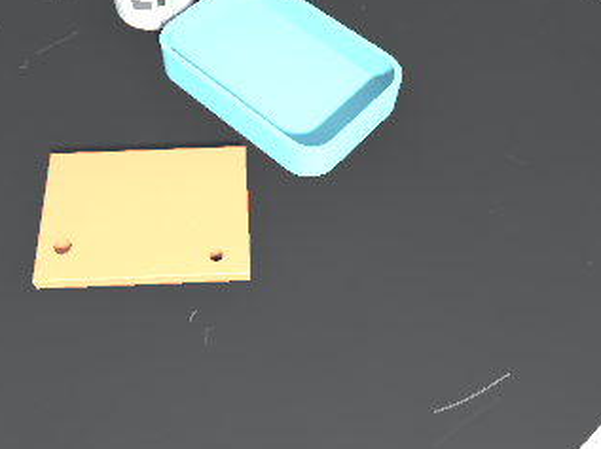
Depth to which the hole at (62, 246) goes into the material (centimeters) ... 0.7
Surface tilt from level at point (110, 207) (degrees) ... 0
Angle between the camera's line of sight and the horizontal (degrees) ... 62
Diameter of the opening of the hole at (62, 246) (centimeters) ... 1.0
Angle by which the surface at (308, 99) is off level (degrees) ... 0
